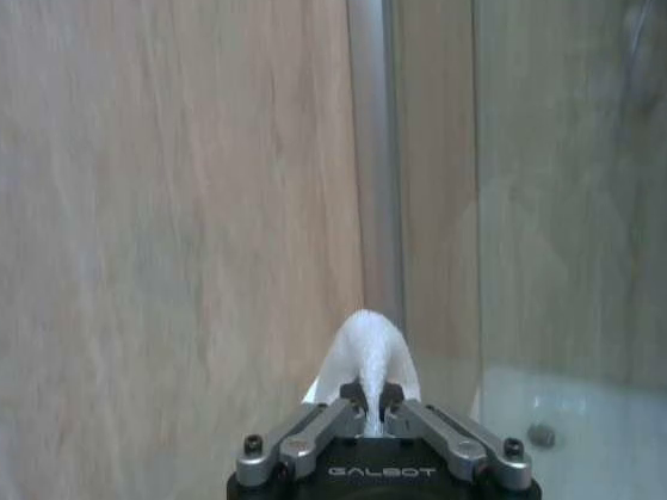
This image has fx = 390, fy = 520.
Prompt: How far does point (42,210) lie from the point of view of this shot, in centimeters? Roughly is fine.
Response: Maybe 19 cm.

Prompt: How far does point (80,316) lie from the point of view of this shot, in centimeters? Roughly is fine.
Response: Maybe 21 cm.

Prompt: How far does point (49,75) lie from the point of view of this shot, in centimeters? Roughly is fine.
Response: Maybe 19 cm.

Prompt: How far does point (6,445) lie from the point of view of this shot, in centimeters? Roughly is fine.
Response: Maybe 18 cm.

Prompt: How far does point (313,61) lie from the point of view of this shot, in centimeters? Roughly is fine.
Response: Maybe 38 cm.

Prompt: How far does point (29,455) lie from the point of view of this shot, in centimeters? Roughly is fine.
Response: Maybe 19 cm.

